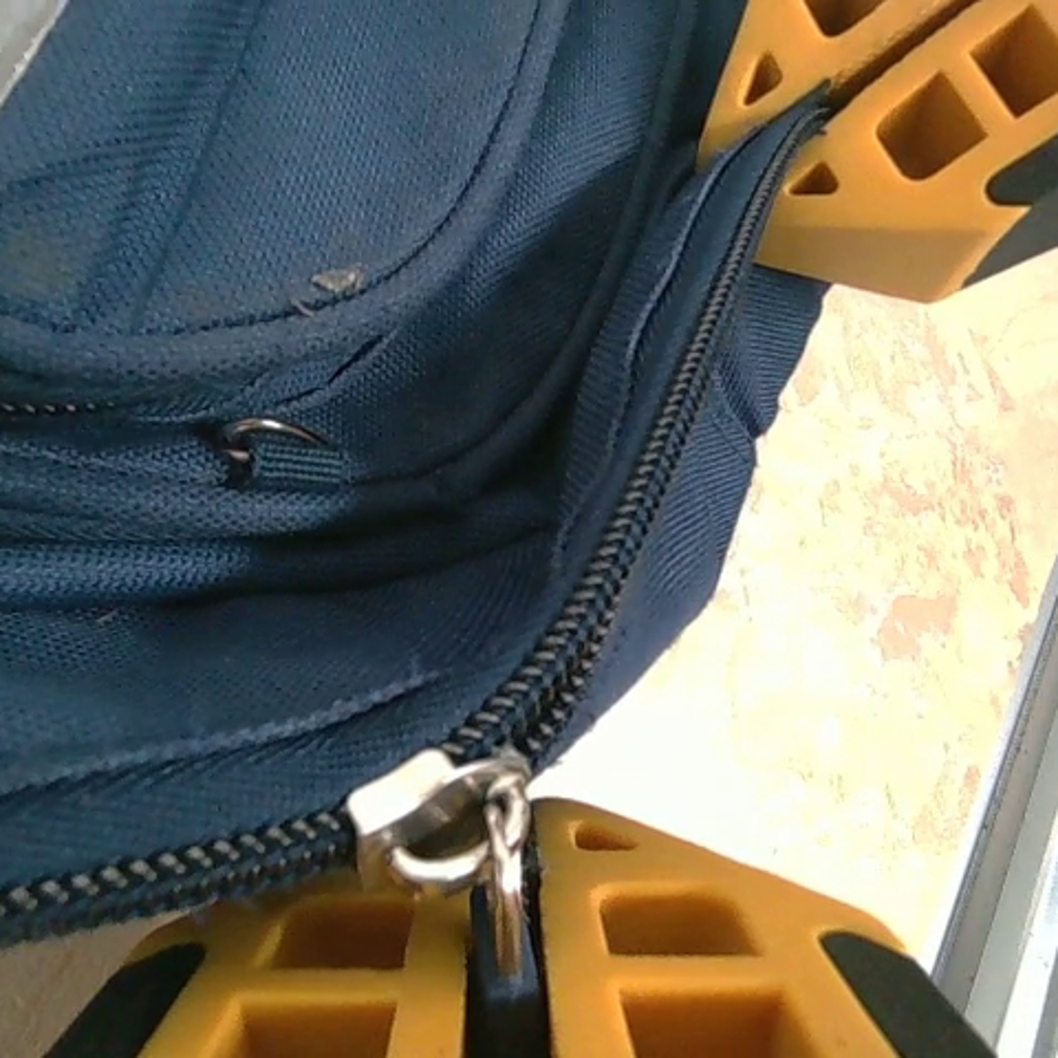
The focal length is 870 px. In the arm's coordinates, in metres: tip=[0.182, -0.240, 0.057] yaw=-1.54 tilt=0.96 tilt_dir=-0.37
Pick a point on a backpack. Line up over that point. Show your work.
Backpack: at (115, 461)
Spot straight below the gripper: (372, 861)
Gap right in the picture: about -0.046 m
Gap up in the picture: about 0.041 m
Picture right, in the arm's axes = (cos(yaw), sin(yaw)) = (cos(-1.54), sin(-1.54)) = (0.031, -1.000)
Picture up, in the arm's axes = (-sin(yaw), cos(yaw)) = (1.000, 0.031)
Move = gap right * picture right + gap up * picture up = -0.046 * (0.031, -1.000) + 0.041 * (1.000, 0.031) = (0.040, 0.047) m
Goal = tip + move = (0.182, -0.240) + (0.040, 0.047) = (0.222, -0.193) m
Length of the move = sqrt(0.040^2 + 0.047^2) = 0.062 m
Lined up already (within 0.02 m)? 0.062 >= 0.02, so no
